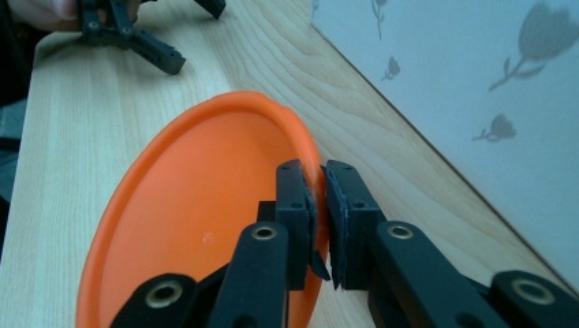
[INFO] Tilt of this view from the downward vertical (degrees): 37
